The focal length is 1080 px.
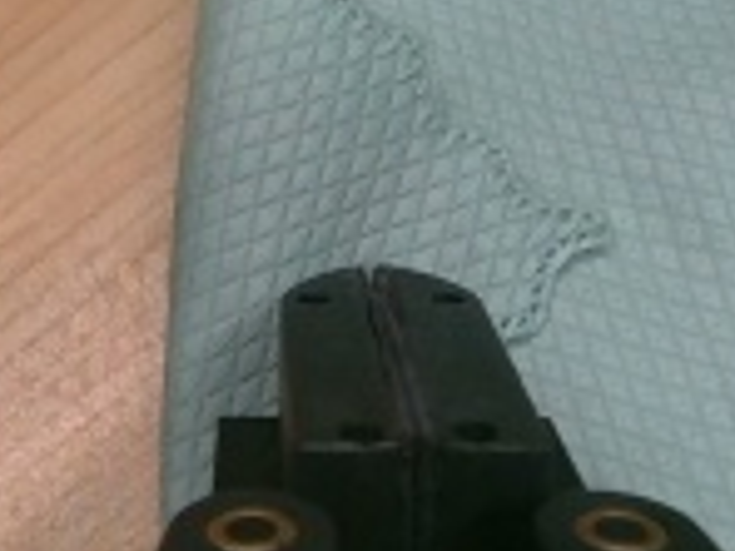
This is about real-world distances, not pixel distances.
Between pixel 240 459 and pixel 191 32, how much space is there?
65 millimetres

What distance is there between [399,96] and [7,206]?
0.048 m

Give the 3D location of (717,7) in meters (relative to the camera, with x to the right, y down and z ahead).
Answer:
(0.041, -0.032, 0.132)

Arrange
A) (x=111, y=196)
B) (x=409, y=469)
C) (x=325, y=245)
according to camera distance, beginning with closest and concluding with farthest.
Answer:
(x=409, y=469), (x=325, y=245), (x=111, y=196)

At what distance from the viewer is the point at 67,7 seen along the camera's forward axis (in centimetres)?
13.2

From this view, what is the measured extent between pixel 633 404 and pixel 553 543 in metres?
0.048

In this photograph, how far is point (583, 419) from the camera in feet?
0.363

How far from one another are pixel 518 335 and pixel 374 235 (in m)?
0.017

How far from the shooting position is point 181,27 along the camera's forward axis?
0.131 metres

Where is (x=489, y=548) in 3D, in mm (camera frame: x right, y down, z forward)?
(8, 19, 76)

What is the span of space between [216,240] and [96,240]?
0.086 feet

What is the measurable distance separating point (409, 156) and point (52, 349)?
1.75 inches

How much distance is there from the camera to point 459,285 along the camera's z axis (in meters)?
0.098

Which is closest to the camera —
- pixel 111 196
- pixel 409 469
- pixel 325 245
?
pixel 409 469

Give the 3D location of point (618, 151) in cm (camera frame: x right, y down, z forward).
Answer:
(2.8, -1.4, 12.6)

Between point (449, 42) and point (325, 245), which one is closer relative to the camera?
point (325, 245)

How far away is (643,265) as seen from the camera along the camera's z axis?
0.395ft

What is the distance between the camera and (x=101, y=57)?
130 millimetres

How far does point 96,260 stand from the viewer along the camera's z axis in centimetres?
12.0

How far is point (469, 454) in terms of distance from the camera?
75 mm

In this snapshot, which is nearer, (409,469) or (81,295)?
(409,469)

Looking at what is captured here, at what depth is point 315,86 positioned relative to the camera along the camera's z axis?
106 mm
